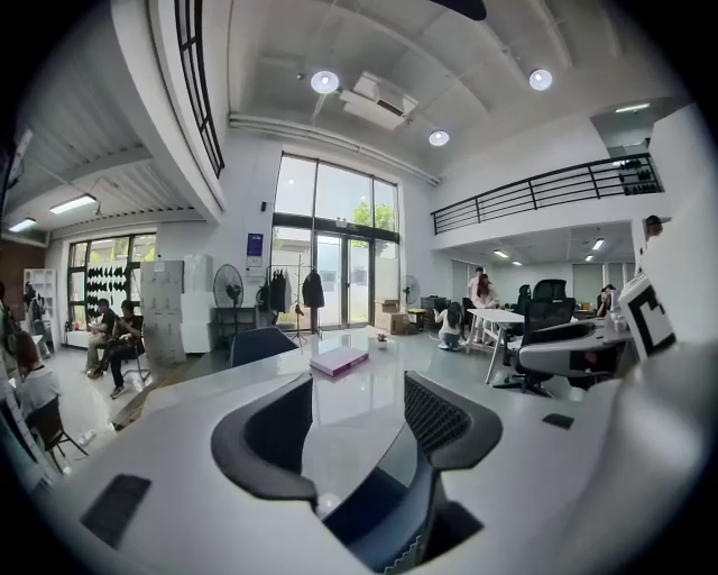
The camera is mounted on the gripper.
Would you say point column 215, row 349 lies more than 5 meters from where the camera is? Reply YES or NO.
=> NO.
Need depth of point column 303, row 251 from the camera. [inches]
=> 143.1 inches.
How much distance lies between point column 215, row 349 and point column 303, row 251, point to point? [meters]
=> 2.638 meters.
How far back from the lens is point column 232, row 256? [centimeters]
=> 276.4 centimeters.
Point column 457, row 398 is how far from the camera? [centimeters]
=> 6.0 centimeters.
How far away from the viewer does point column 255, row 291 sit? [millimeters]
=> 2986 millimeters.
